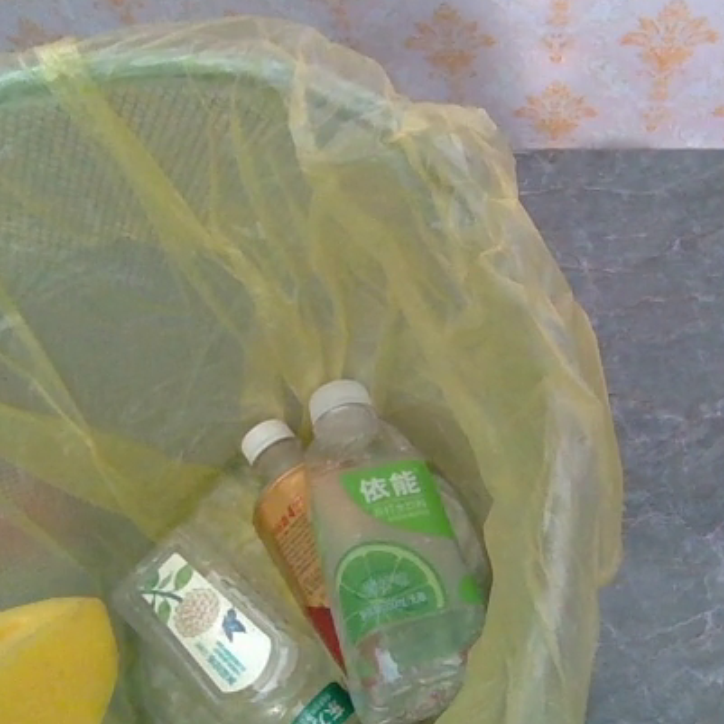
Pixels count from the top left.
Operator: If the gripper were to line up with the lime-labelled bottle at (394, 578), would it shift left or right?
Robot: Left
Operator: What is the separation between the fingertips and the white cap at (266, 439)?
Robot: About 33.0 cm
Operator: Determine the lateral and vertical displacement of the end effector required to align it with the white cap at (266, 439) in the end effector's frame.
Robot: Left: 11.3 cm and down: 14.1 cm
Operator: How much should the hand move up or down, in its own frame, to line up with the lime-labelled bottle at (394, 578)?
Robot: Down: 12.4 cm
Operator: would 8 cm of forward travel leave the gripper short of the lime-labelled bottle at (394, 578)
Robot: Yep
